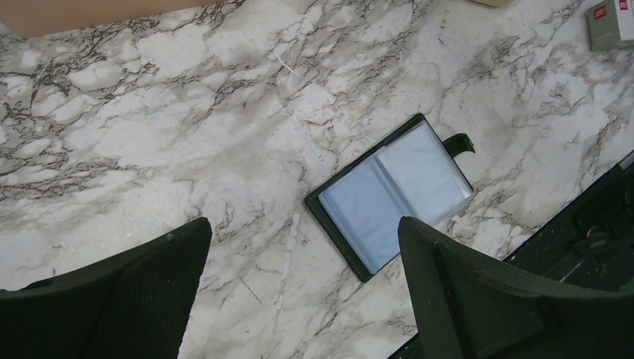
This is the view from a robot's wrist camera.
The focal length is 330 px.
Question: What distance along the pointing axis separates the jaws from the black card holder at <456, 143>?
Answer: The forward offset of the black card holder at <456, 143> from the gripper's fingertips along the tool axis is 0.173 metres.

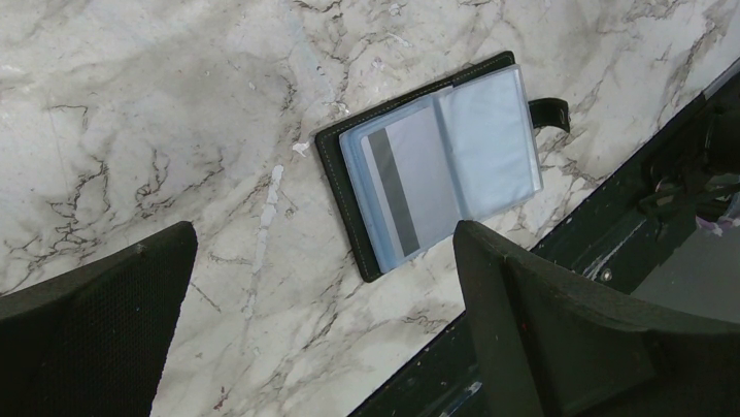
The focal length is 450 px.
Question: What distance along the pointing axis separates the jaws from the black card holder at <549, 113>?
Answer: The forward offset of the black card holder at <549, 113> from the gripper's fingertips along the tool axis is 0.147 metres.

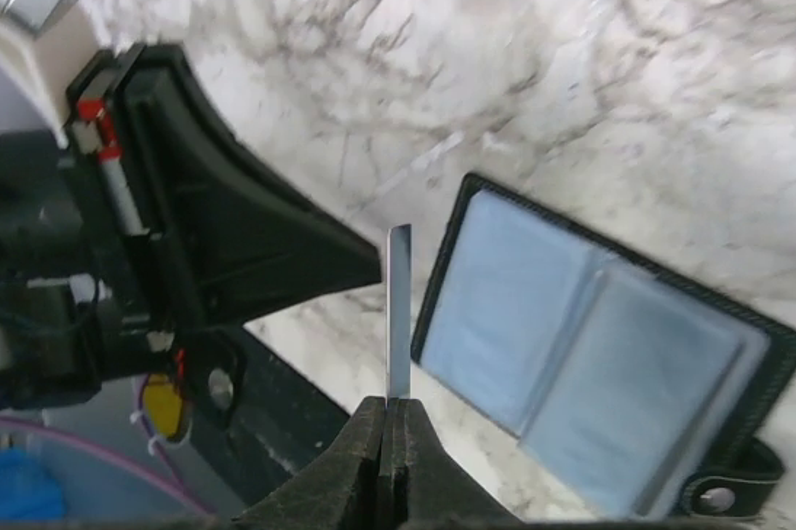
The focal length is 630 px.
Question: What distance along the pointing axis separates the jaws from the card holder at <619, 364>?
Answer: The forward offset of the card holder at <619, 364> from the gripper's fingertips along the tool axis is 0.066 metres.

